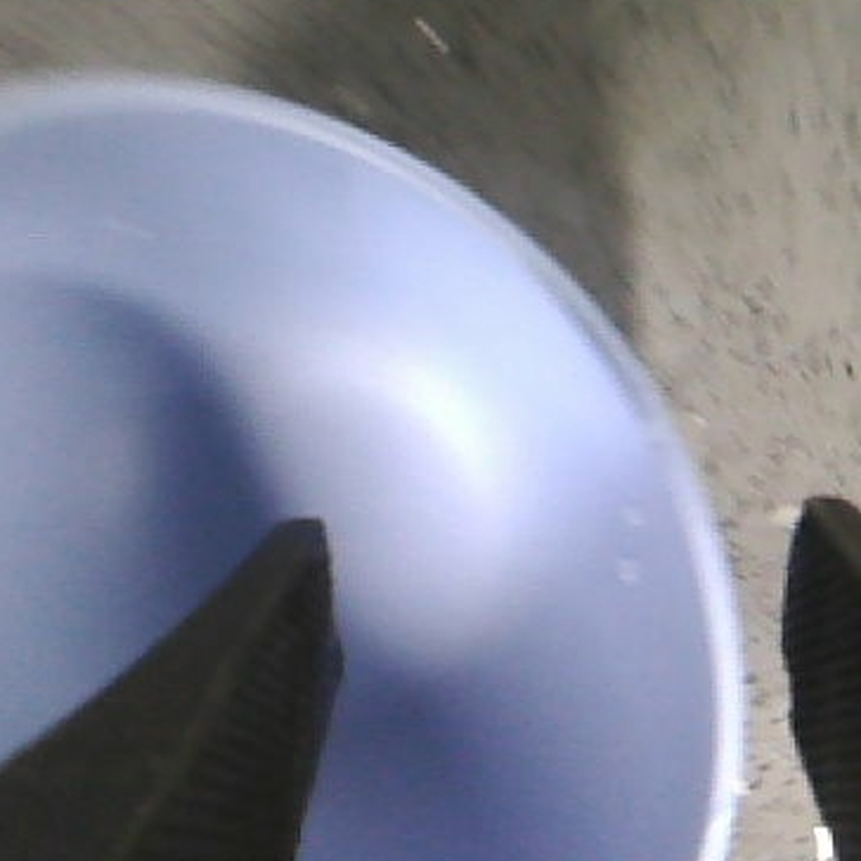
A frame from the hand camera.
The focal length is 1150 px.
Q1. Fingertips to the light blue bowl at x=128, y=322, what's the distance?
A1. About 11.7 centimeters.

